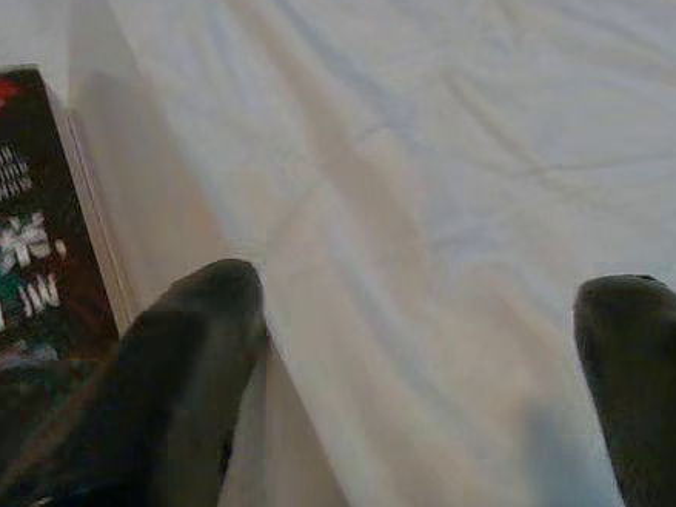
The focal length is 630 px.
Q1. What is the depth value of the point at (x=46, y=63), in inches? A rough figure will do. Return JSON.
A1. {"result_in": 9}

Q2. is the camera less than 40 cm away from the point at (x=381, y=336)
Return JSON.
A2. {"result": true}

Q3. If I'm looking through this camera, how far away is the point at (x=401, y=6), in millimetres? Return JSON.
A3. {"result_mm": 242}

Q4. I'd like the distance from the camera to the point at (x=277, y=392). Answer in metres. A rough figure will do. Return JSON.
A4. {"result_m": 0.16}

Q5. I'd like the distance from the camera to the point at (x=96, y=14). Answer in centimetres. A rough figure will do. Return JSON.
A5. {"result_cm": 25}

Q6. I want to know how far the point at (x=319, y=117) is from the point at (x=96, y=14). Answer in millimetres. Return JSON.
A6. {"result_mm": 111}

